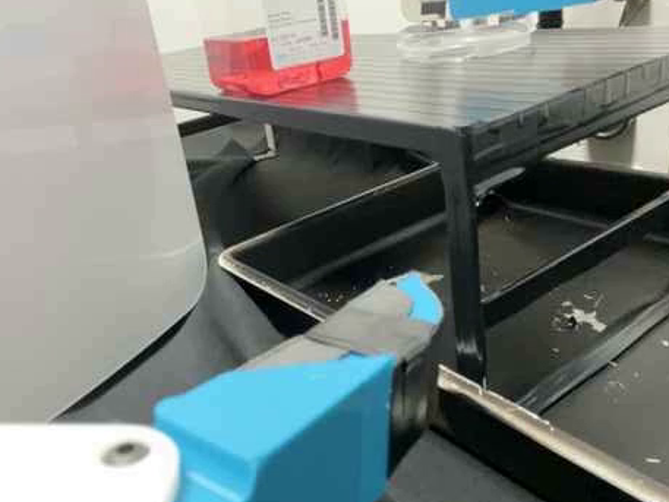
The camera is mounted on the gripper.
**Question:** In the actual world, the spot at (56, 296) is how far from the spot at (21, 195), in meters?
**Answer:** The Euclidean distance from the spot at (56, 296) to the spot at (21, 195) measures 0.056 metres.

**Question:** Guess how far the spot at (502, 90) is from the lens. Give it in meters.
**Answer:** In this image, the depth of the spot at (502, 90) is roughly 0.277 metres.

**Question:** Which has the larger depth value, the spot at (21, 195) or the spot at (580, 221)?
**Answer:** Of the spot at (21, 195) and the spot at (580, 221), the one sitting further away is the spot at (580, 221).

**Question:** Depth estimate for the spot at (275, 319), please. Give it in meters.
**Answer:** From the lens, the spot at (275, 319) is about 0.375 metres away.

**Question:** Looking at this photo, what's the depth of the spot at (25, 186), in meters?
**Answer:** By my estimate, the spot at (25, 186) is 0.312 metres from the camera.

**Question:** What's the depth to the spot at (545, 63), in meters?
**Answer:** From where the picture was taken, the spot at (545, 63) is about 0.321 metres away.

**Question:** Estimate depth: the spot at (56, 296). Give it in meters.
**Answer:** The image puts the spot at (56, 296) at a depth of 0.336 metres.

